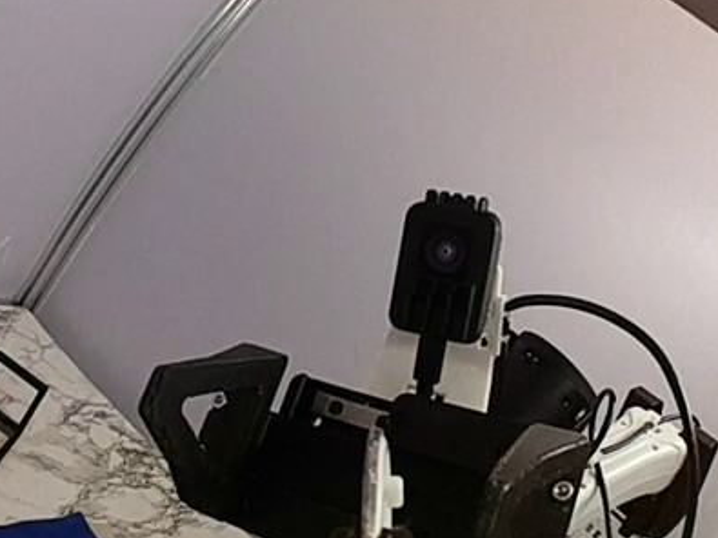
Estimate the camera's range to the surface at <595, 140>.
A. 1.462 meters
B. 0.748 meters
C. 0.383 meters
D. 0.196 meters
B

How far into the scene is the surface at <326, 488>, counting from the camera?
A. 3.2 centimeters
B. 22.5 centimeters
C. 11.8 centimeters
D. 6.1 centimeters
B

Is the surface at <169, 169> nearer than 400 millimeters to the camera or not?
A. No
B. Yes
A

